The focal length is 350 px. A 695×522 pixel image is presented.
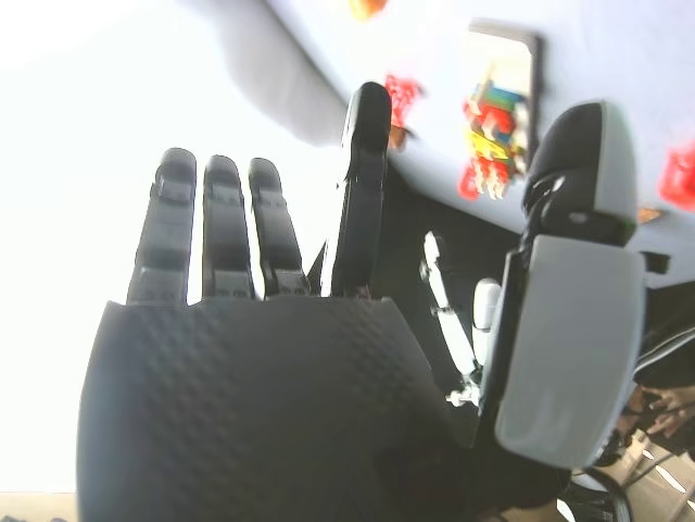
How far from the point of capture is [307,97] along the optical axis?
0.512m

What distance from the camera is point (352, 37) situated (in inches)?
14.66

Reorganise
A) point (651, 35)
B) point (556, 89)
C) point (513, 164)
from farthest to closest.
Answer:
point (513, 164)
point (556, 89)
point (651, 35)

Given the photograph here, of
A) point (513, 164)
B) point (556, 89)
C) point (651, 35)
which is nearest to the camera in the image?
point (651, 35)

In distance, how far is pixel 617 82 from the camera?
24.9 cm

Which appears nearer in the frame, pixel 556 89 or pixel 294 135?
pixel 556 89

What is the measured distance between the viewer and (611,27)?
0.210 meters

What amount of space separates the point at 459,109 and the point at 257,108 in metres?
0.266

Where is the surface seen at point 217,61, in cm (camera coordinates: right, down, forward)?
(-15.7, -24.7, 39.6)

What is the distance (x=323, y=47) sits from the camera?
1.407 ft

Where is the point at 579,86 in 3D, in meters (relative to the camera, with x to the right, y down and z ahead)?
(0.188, -0.152, 0.274)

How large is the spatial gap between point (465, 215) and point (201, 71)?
24.11 inches

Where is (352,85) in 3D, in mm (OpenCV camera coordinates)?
(2, -265, 487)

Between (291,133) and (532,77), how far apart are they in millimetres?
348

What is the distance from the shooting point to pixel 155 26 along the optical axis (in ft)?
1.097

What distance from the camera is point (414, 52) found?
1.117 ft

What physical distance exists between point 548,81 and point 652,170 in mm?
147

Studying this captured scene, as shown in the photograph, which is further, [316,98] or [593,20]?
[316,98]

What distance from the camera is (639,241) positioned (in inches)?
19.28

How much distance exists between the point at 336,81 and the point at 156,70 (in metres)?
0.246

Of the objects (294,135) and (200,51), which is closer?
(200,51)

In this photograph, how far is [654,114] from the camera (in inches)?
10.17

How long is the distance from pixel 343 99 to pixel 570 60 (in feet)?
1.202
